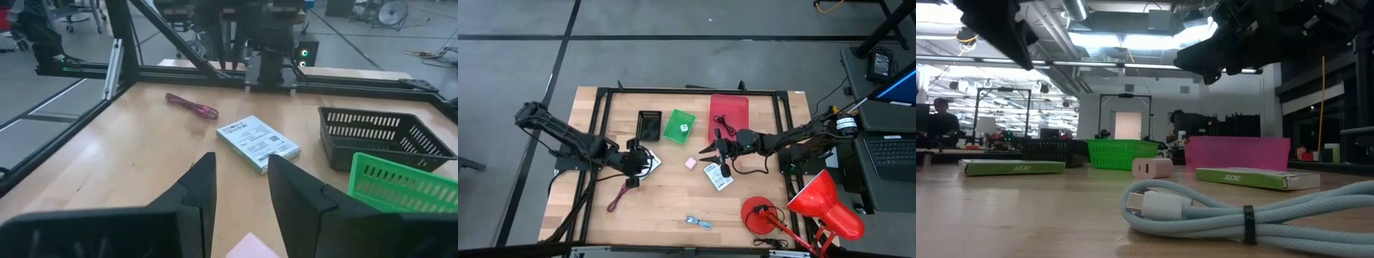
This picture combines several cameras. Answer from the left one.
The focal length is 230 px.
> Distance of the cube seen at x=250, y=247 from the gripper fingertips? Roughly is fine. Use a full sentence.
Right now, the cube seen at x=250, y=247 is 15 centimeters from the gripper tips.
